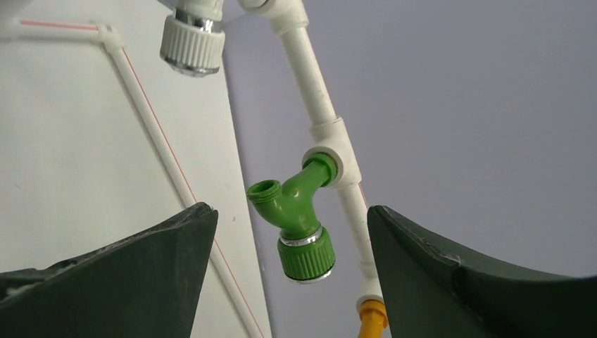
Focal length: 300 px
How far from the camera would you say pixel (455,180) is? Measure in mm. Approx. 623 millimeters
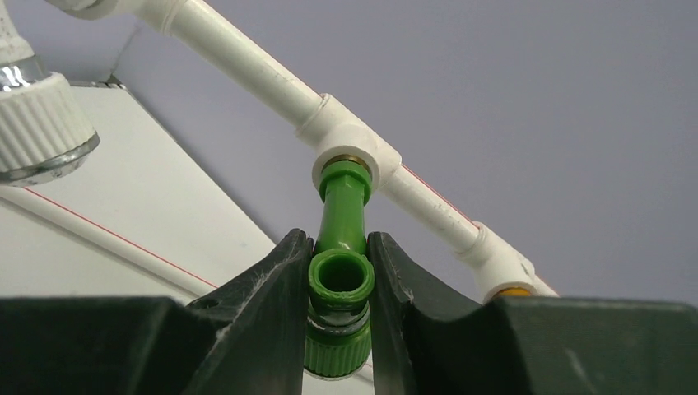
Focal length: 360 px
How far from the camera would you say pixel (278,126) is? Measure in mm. Approx. 690 millimeters
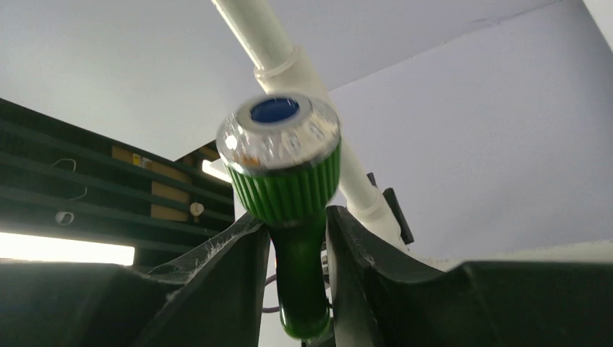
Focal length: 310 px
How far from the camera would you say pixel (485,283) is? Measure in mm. Approx. 33 millimeters
